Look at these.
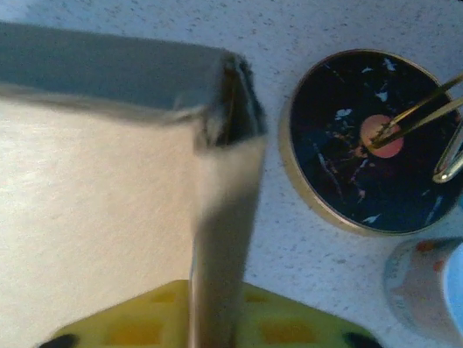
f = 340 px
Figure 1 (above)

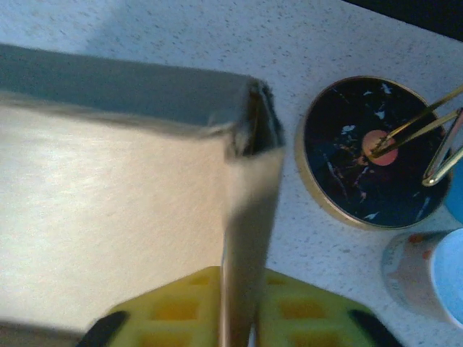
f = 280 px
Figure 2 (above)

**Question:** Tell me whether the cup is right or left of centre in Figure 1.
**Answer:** right

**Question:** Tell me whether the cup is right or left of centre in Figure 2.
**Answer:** right

